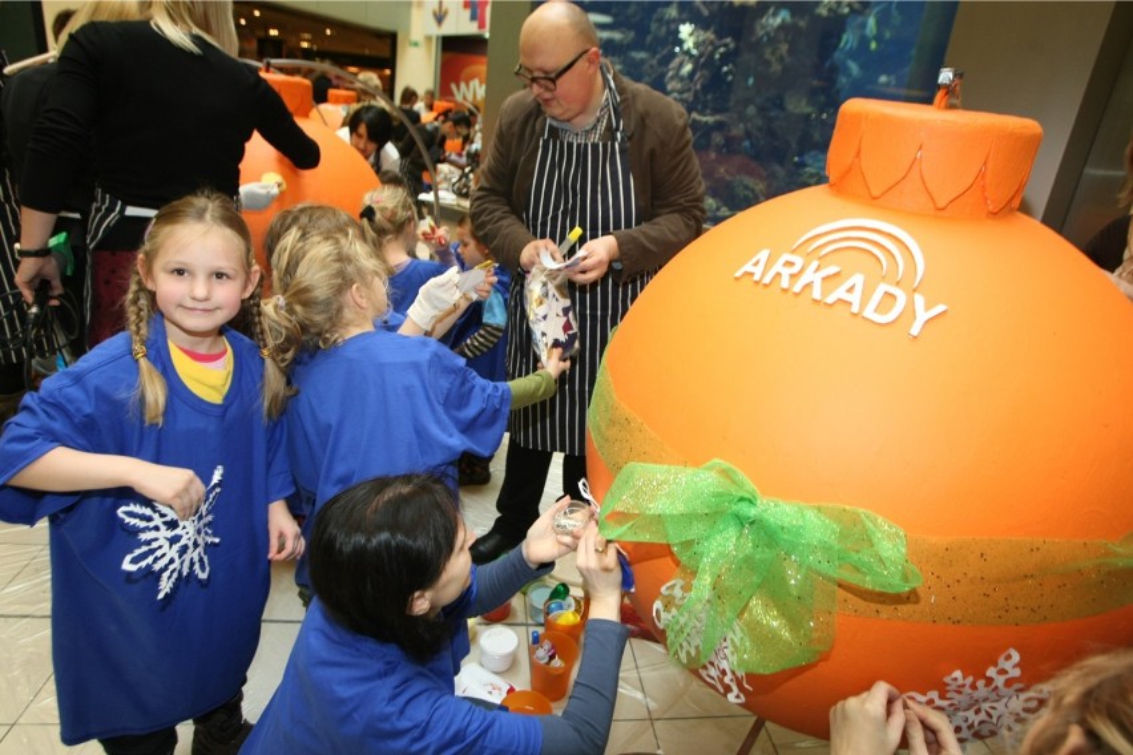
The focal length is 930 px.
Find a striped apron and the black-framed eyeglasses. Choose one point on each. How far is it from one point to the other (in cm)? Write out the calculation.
Striped apron: at (597, 303), depth ≈ 192.1 cm
Black-framed eyeglasses: at (547, 79), depth ≈ 174.2 cm
Gap across the image ≈ 41.9 cm
Depth gap = 192.1 − 174.2 = 17.9 cm
Distance = √(gap across the image² + depth gap²) = √(41.9² + 17.9²) = 45.6 cm
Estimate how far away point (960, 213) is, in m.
1.235
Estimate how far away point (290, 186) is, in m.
2.292
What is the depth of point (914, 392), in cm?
108.9
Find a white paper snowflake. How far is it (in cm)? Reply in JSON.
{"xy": [987, 701], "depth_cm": 115.6}
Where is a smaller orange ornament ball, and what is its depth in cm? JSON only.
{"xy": [303, 185], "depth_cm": 232.1}
